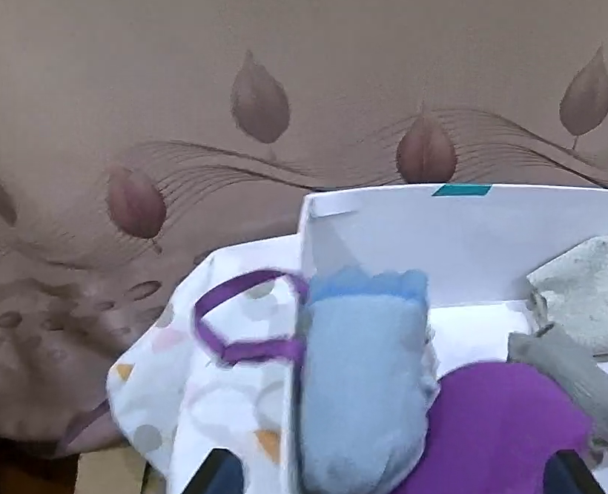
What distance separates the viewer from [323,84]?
382 millimetres

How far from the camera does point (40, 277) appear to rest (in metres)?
0.48

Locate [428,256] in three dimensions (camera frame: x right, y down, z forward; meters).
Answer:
(0.093, 0.006, 0.336)

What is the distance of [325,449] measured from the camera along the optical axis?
0.517 ft

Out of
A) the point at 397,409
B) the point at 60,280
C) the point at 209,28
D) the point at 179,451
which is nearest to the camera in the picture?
the point at 397,409

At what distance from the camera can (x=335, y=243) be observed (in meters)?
0.33

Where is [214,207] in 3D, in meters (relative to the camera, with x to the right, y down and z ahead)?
(-0.093, -0.043, 0.470)

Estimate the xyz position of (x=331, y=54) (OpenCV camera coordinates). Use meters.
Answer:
(0.017, -0.162, 0.360)

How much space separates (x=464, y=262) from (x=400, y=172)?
0.14 meters

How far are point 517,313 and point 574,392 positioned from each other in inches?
5.39

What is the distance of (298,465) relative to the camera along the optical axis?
166 mm

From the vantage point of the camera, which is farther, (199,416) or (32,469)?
(32,469)

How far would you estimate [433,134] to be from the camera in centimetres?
40.6

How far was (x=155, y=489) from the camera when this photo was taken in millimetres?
518

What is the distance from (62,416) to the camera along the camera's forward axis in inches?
23.96

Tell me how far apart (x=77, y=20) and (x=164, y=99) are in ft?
0.38

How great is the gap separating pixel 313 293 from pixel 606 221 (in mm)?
248

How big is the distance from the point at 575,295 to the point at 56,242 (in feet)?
1.62

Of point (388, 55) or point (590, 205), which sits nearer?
point (590, 205)

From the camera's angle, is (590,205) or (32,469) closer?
(590,205)

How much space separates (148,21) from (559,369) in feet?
1.30

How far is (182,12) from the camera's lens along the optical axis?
1.099ft

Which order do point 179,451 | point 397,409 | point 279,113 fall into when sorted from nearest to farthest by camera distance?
point 397,409 < point 179,451 < point 279,113
